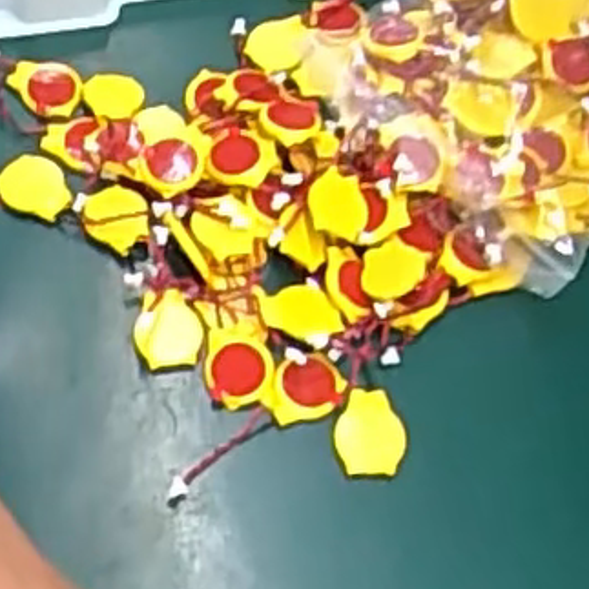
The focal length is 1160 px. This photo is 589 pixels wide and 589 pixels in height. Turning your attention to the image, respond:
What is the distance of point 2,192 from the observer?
0.359 m

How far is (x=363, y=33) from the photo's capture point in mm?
376

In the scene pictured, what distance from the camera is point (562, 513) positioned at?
345 mm

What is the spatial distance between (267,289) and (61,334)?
6.3 cm

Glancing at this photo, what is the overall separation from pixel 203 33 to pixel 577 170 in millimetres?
135

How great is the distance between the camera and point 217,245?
13.77 inches

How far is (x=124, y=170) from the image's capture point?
359mm

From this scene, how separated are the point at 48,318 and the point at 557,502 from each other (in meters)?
0.159

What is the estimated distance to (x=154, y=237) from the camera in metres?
0.349

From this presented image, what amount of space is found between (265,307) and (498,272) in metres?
0.072

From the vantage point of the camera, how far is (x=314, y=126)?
364 millimetres

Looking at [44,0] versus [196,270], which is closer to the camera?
[196,270]

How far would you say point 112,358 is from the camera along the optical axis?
338 mm

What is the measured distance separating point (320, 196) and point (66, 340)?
0.087 meters

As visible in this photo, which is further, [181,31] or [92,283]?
[181,31]

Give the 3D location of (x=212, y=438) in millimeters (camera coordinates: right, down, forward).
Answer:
(-23, 41, 331)

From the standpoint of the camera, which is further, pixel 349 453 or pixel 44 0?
pixel 44 0

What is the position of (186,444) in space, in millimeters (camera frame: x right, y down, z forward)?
(-31, 42, 330)

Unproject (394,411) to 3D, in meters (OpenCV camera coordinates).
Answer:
(0.029, 0.033, 0.335)

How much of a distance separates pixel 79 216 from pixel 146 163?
0.027 m

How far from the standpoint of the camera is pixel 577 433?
13.87 inches
